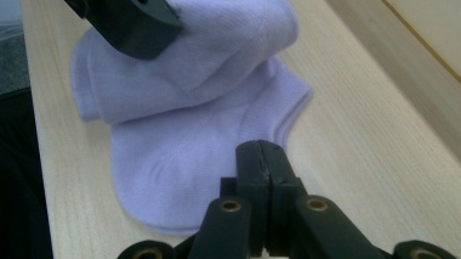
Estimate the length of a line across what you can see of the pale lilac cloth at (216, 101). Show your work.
Real size ≈ 9.8 cm
Endpoints: (112, 143), (290, 73)
Size in pixels = sqrt((290 - 112)^2 + (143 - 73)^2) = 191 px
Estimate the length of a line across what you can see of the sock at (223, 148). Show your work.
Real size ≈ 9.0 cm
Endpoints: (117, 194), (294, 119)
Size in pixels = sqrt((294 - 117)^2 + (194 - 119)^2) = 192 px
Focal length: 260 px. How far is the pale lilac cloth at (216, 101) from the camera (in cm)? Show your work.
Distance from the camera = focal length * real size / size in pixels = 260 * 9.8 / 191 = 13.3 cm
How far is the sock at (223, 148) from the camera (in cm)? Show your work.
Distance from the camera = focal length * real size / size in pixels = 260 * 9.0 / 192 = 12.2 cm
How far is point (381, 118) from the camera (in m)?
0.130
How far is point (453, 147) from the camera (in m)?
0.123
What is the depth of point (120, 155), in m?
0.125
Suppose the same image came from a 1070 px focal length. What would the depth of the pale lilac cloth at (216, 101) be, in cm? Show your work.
Distance from the camera = focal length * real size / size in pixels = 1070 * 9.8 / 191 = 54.9 cm
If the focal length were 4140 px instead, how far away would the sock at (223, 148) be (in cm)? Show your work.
Distance from the camera = focal length * real size / size in pixels = 4140 * 9.0 / 192 = 194.1 cm
